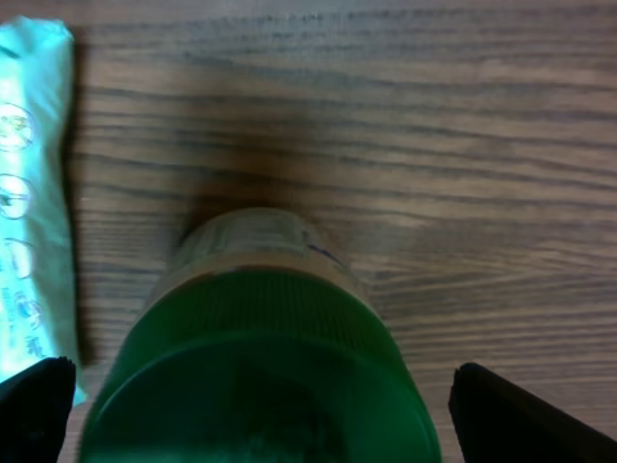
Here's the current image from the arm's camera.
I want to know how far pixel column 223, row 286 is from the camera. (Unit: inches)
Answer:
3.0 in
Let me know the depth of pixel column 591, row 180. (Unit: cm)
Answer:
15.5 cm
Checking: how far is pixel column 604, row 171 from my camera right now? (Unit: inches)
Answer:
6.1 in
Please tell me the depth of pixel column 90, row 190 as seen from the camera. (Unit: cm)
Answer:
13.6 cm
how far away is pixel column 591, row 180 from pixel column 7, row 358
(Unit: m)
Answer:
0.211 m
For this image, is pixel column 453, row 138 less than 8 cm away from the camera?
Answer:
No
